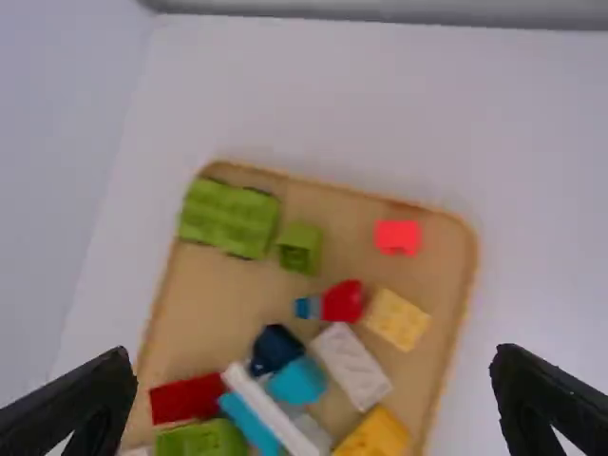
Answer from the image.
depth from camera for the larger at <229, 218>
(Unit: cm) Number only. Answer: 32.8
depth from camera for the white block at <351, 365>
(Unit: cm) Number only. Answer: 28.8
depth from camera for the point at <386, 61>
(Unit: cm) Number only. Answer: 33.0
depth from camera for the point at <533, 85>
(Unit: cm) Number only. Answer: 28.8
